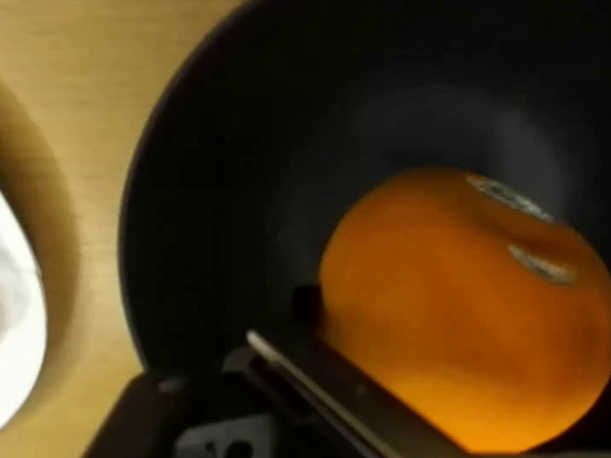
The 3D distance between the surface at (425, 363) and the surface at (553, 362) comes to 2.5 centimeters.
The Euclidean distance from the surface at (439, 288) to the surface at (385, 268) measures 1.3 centimeters.
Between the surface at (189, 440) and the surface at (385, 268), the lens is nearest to the surface at (189, 440).
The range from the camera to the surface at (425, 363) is 12.1 centimeters.
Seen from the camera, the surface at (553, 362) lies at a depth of 12.0 centimeters.
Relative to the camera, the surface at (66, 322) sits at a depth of 27.1 centimeters.
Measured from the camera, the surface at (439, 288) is 12.4 centimeters away.
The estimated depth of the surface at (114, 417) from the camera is 10.0 centimeters.
